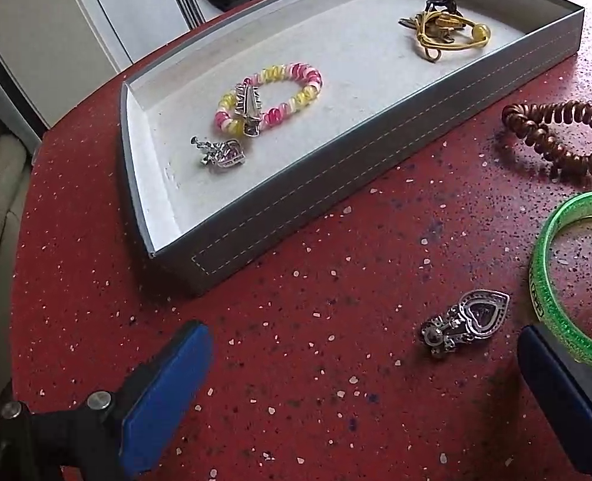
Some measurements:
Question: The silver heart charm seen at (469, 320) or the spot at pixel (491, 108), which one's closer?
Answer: The silver heart charm seen at (469, 320).

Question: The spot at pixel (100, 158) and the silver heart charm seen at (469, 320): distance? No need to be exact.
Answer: 30 centimeters.

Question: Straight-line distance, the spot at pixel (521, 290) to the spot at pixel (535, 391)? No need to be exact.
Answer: 4 centimeters.

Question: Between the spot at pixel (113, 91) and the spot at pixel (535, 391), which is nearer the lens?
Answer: The spot at pixel (535, 391).

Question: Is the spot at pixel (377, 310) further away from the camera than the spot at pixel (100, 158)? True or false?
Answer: False.

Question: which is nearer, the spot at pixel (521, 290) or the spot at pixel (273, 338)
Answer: The spot at pixel (521, 290).

